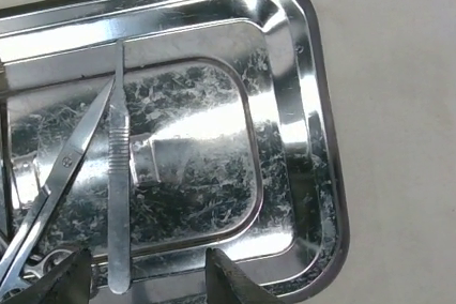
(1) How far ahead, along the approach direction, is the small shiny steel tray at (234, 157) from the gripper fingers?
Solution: 6.9 cm
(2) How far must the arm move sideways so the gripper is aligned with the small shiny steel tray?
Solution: right by 4.0 cm
